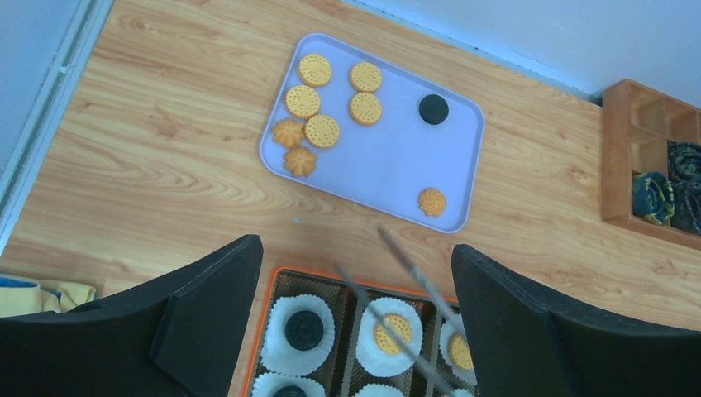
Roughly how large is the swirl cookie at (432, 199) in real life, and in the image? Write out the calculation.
Physical span ≈ 4.0 cm
Edges: (432, 188), (432, 216)
Span in the image = 216 - 188 = 28 px
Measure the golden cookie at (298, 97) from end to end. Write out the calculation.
Physical span ≈ 4.8 cm
Edges: (290, 89), (315, 114)
Span in the image = √((315 - 290)² + (114 - 89)²) = 35 px
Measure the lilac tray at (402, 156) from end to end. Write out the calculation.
Physical span ≈ 31.1 cm
Edges: (278, 96), (476, 165)
Span in the image = √((476 - 278)² + (165 - 96)²) = 210 px
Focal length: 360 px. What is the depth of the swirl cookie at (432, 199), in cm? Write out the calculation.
Distance from the camera = focal length × physical span / span in the image = 360 × 4.0 / 28 = 51.4 cm
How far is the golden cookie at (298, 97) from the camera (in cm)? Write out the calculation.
Distance from the camera = focal length × physical span / span in the image = 360 × 4.8 / 35 = 49.4 cm
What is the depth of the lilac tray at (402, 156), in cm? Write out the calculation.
Distance from the camera = focal length × physical span / span in the image = 360 × 31.1 / 210 = 53.3 cm
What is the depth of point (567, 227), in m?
0.587
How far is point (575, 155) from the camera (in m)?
0.624
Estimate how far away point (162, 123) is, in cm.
43.4
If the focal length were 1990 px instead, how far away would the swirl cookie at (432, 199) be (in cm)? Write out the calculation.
Distance from the camera = focal length × physical span / span in the image = 1990 × 4.0 / 28 = 284.3 cm
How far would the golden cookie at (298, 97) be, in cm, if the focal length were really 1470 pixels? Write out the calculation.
Distance from the camera = focal length × physical span / span in the image = 1470 × 4.8 / 35 = 201.6 cm
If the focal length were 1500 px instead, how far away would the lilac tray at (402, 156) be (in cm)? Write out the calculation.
Distance from the camera = focal length × physical span / span in the image = 1500 × 31.1 / 210 = 222.1 cm
